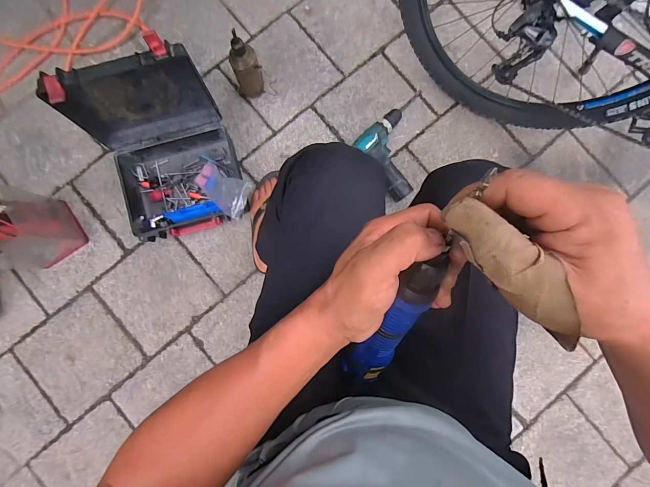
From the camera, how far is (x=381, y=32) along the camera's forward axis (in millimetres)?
917

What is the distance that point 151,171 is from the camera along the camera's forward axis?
0.869 meters

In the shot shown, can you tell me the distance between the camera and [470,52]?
35.90 inches

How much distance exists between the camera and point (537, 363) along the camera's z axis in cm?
85.1

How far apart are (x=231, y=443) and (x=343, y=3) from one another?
3.477 feet

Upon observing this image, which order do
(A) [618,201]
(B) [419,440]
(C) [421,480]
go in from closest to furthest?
(A) [618,201], (C) [421,480], (B) [419,440]

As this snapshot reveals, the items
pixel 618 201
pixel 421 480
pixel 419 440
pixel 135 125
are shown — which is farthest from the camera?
pixel 135 125

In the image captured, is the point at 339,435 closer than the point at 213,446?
No

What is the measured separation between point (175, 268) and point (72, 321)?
0.286 meters

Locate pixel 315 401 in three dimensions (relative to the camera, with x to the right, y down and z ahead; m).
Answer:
(-0.013, 0.218, 0.459)

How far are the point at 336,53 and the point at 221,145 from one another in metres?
0.401

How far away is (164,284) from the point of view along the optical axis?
858 mm

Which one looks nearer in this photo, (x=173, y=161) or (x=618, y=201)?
(x=618, y=201)

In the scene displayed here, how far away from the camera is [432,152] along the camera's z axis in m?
0.903

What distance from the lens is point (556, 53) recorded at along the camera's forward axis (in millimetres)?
915

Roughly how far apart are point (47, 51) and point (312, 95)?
2.294 feet

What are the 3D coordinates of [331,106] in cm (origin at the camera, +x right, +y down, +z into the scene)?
(1.9, -37.1, 89.9)

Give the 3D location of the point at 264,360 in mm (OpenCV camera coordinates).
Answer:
(-49, 96, 272)

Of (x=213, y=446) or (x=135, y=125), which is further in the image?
(x=135, y=125)

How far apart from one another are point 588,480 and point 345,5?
1.384m

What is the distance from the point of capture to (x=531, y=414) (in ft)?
2.737

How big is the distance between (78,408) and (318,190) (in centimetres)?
86.3

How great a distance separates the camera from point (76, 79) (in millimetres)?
584
